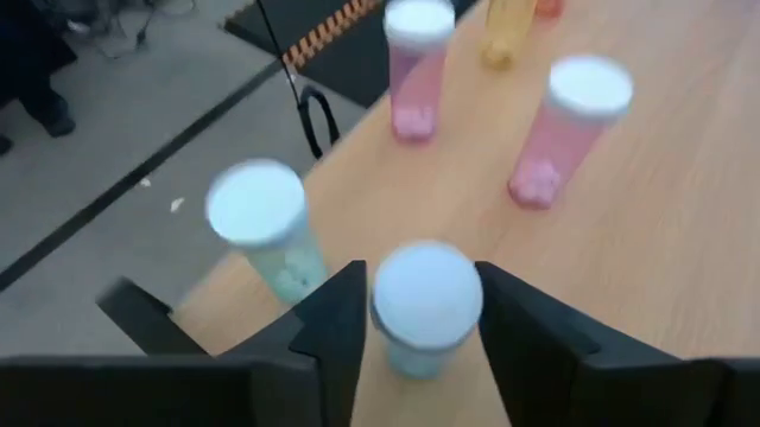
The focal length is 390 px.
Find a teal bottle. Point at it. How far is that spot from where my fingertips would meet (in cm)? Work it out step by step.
Where the fingertips would meet: at (418, 284), depth: about 11.0 cm
Teal bottle: at (424, 311), depth: about 9.1 cm
Forward = object depth - fingertip depth = 9.1 - 11.0 = -1.9 cm
Right of the fingertips: about 0.0 cm
Down from the fingertips: about 0.3 cm
Straight-line distance = sqrt(forward^2 + right^2 + down^2) = sqrt((-1.9)^2 + 0.0^2 + 0.3^2) = 1.9 cm
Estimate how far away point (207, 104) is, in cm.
160.5
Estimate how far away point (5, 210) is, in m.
1.378
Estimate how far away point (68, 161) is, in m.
1.478
